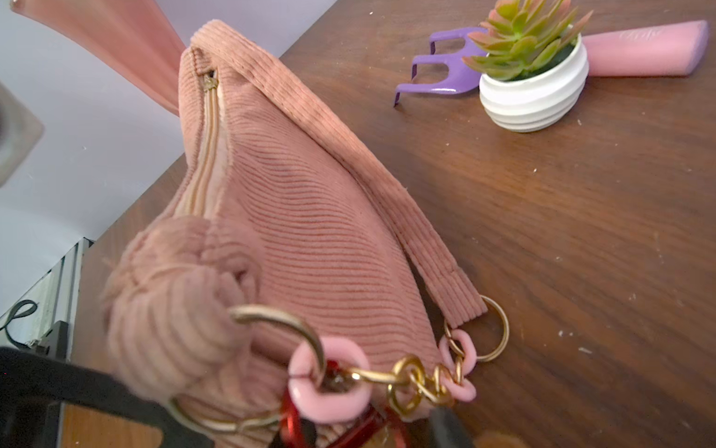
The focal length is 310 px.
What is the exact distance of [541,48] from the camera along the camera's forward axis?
19.5cm

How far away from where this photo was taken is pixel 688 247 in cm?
14.4

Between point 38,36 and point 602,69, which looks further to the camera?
point 38,36

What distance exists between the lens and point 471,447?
0.069m

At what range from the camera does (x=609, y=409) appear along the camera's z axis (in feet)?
0.417

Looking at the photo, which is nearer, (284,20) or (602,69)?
(602,69)

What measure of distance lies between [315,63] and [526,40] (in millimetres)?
429

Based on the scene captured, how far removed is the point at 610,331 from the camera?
141mm

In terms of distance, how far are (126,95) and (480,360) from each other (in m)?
0.664

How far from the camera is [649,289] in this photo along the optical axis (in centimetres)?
14.3

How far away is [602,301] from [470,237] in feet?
0.254

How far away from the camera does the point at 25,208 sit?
1.740 ft

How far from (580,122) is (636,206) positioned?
7.2 centimetres

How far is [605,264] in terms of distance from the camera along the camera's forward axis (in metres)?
0.157

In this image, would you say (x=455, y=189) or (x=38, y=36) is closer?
(x=455, y=189)

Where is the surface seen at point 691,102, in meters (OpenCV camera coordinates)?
(0.193, -0.066, 0.183)

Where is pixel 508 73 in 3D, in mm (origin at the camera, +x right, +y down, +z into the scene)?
(95, -88, 200)
